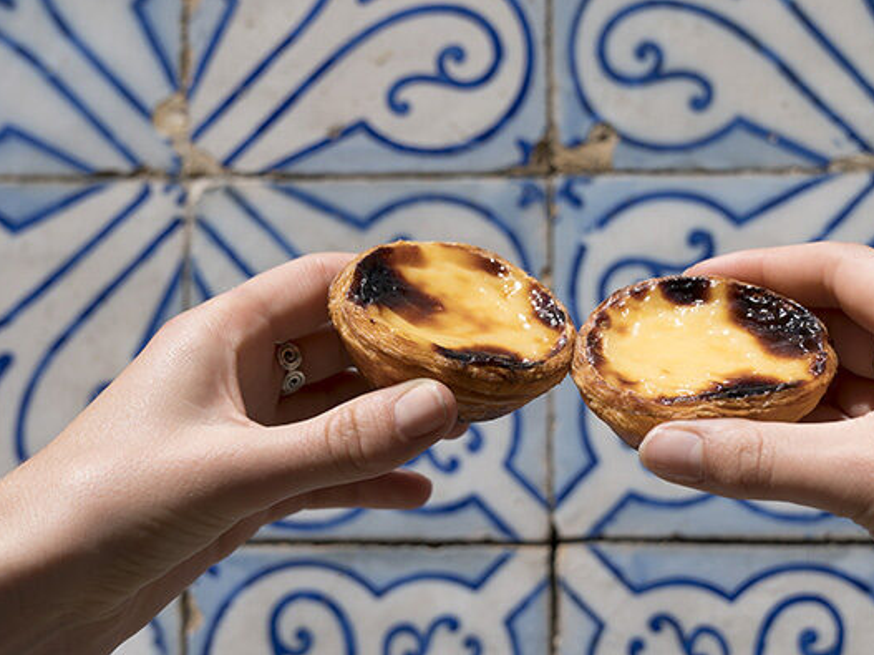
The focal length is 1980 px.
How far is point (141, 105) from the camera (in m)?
0.745
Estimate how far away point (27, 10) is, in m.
0.752
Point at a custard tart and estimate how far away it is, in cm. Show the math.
Pixel: (699, 355)
Edge pixels: (572, 359), (831, 352)
Span in pixels = sqrt((831 - 572)^2 + (359 - 352)^2) = 259 px
Real span: about 7.6 cm
Distance from the camera = focal length * real span / span in pixels = 1980 * 7.6 / 259 = 58.1 cm
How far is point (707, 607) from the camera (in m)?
0.720
